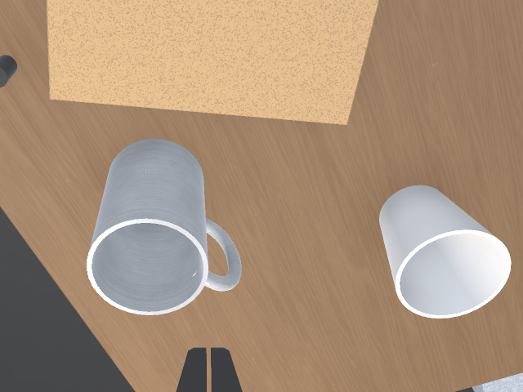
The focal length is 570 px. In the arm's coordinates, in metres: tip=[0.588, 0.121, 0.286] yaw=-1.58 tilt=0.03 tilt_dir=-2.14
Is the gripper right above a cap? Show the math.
Cap: at (1, 71)
Spot straight below the gripper: (193, 29)
Offset right in the picture ≈ -0.130 m
Offset up in the picture ≈ -0.030 m
Picture right, in the arm's axes = (cos(yaw), sin(yaw)) = (cos(-1.58), sin(-1.58)) = (-0.009, -1.000)
Picture up, in the arm's axes = (-sin(yaw), cos(yaw)) = (1.000, -0.009)
Move = offset right × picture right + offset up × picture up = -0.130 × (-0.009, -1.000) + (-0.030) × (1.000, -0.009) = (-0.029, 0.130) m
New position = tip + move = (0.588, 0.121) + (-0.029, 0.130) = (0.559, 0.251) m
Length of the move = √((-0.029)² + 0.130²) = 0.133 m
Lined up (within 0.02 m)? 0.133 ≥ 0.02, so no
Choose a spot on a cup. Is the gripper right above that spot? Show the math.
Cup: at (444, 262)
Spot straight below the gripper: (193, 29)
Offset right in the picture ≈ 0.195 m
Offset up in the picture ≈ -0.195 m
Picture right, in the arm's axes = (cos(yaw), sin(yaw)) = (cos(-1.58), sin(-1.58)) = (-0.009, -1.000)
Picture up, in the arm's axes = (-sin(yaw), cos(yaw)) = (1.000, -0.009)
Move = offset right × picture right + offset up × picture up = 0.195 × (-0.009, -1.000) + (-0.195) × (1.000, -0.009) = (-0.197, -0.193) m
New position = tip + move = (0.588, 0.121) + (-0.197, -0.193) = (0.391, -0.072) m
Length of the move = √((-0.197)² + (-0.193)²) = 0.276 m
Lined up (within 0.02 m)? 0.276 ≥ 0.02, so no
